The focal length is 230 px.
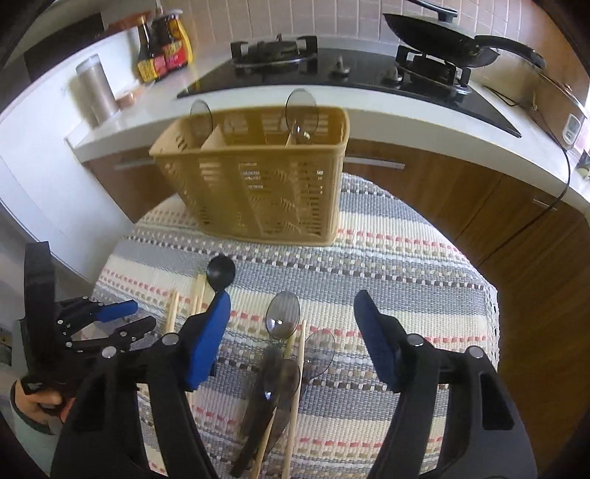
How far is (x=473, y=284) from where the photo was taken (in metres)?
0.223

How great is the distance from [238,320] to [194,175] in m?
0.159

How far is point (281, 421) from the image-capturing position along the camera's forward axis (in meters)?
0.174

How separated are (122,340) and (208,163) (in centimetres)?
18.3

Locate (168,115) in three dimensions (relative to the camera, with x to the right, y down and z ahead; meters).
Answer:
(-0.214, -0.212, 0.299)

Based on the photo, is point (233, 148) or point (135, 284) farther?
point (135, 284)

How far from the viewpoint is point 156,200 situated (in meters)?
0.512

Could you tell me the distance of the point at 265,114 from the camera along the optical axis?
0.200m

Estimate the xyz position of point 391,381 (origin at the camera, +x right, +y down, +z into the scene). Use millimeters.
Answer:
(36, 52, 66)

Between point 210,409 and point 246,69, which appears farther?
point 246,69

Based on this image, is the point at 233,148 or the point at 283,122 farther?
the point at 283,122

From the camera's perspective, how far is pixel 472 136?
0.764 feet

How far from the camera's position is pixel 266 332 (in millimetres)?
226

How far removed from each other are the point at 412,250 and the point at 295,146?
0.653 ft

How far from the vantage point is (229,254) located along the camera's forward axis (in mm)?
278

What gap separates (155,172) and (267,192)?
0.372 m

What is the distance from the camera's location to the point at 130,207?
1.833 feet

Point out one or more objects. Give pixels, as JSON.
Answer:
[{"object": "clear spoons", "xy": [282, 317]}]
